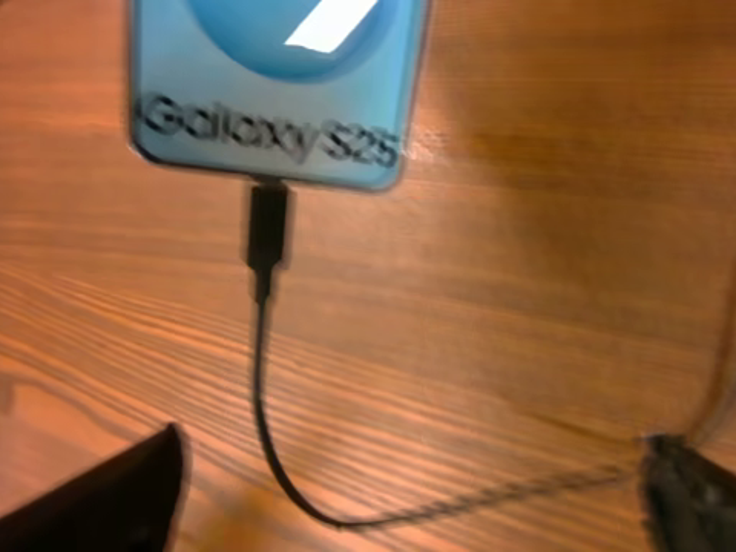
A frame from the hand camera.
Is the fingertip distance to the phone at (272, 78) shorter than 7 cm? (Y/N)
N
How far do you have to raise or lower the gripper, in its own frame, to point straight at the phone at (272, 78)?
6.4 cm up
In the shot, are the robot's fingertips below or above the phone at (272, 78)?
below
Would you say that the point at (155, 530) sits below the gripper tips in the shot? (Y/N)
Y
